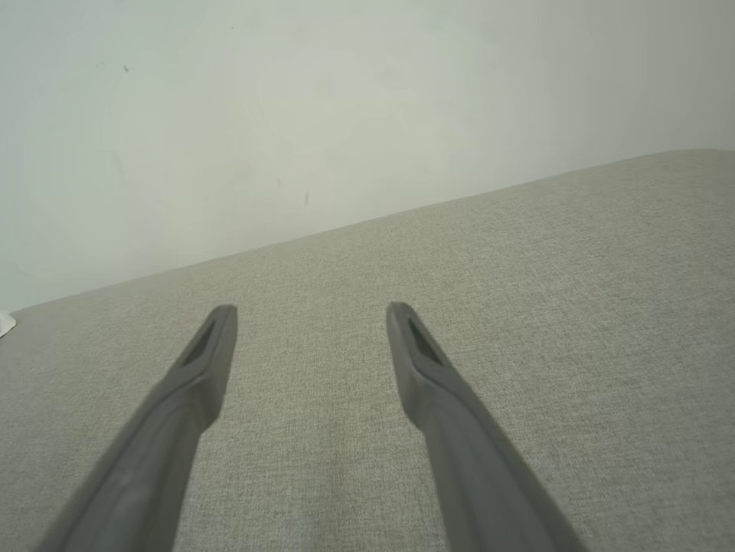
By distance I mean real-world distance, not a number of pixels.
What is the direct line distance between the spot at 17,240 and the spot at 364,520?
About 0.813 m.
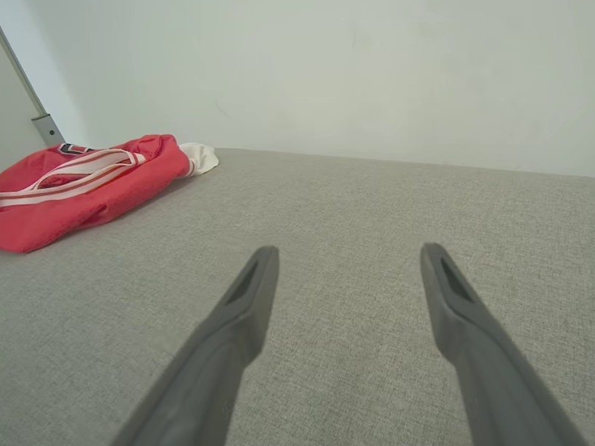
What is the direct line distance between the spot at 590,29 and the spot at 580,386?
About 0.446 m.
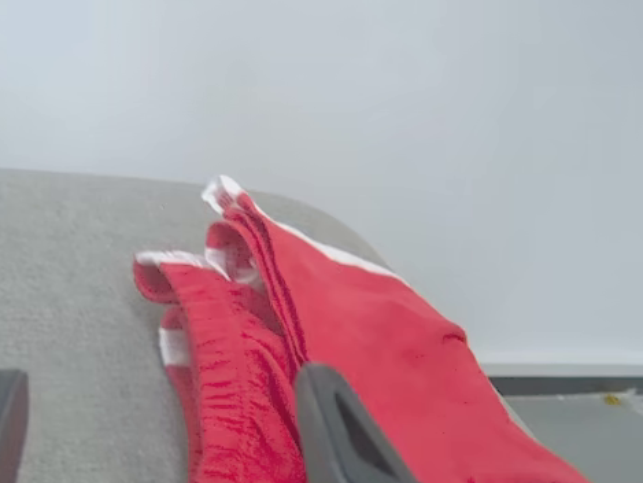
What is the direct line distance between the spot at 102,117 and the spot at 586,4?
About 0.429 m.
